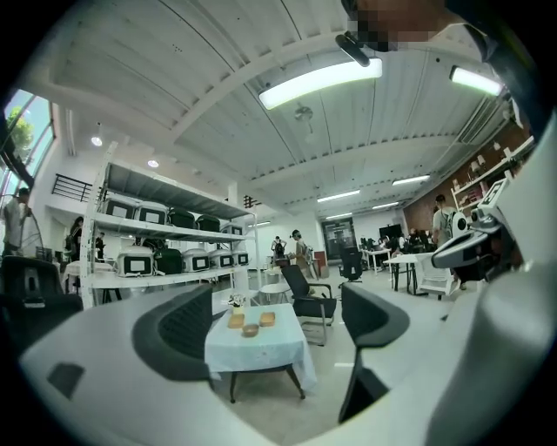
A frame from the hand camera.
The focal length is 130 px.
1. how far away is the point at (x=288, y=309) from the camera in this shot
105.2 centimeters
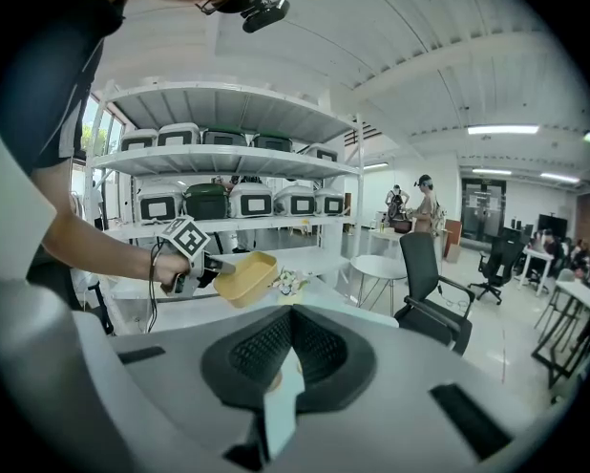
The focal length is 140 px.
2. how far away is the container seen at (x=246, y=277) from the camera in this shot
37.3 centimeters
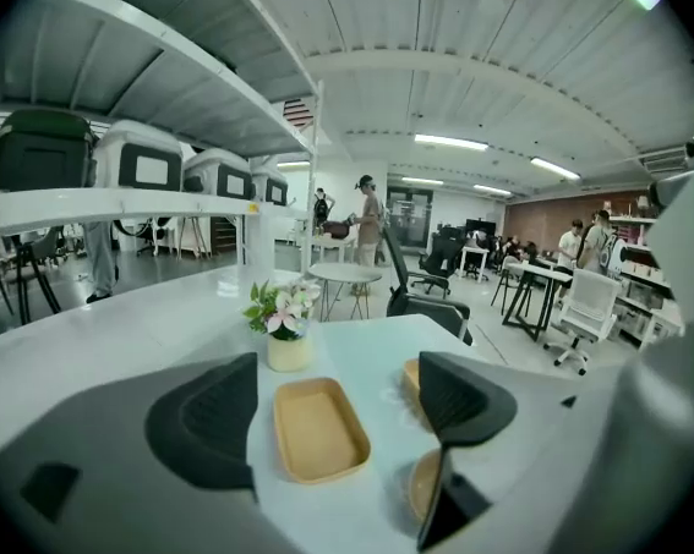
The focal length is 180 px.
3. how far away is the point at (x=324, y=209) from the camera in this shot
386.1 centimeters
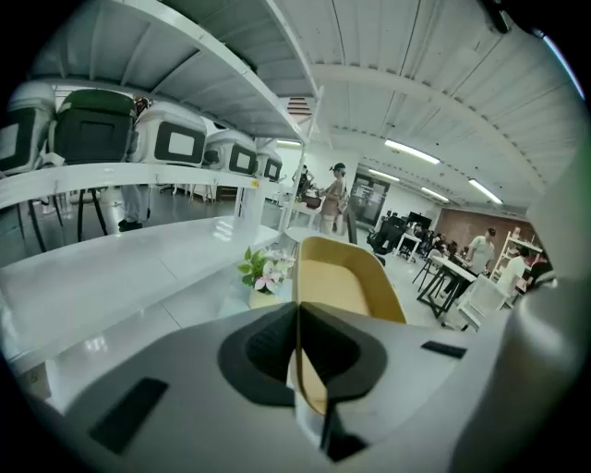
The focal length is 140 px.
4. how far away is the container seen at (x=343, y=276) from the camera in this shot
16.7 centimeters
